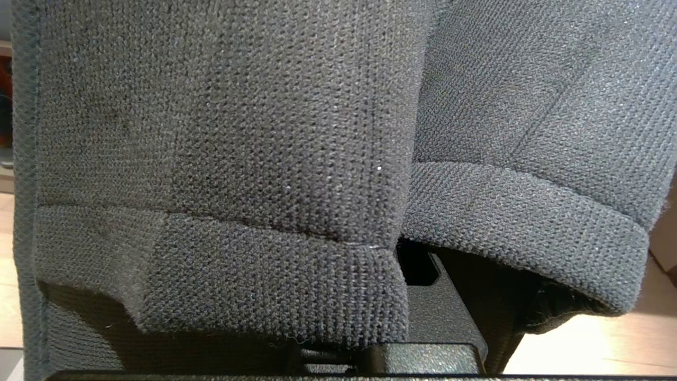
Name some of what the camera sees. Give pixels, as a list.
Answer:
- slippers (222, 159)

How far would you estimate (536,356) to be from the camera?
2.413ft
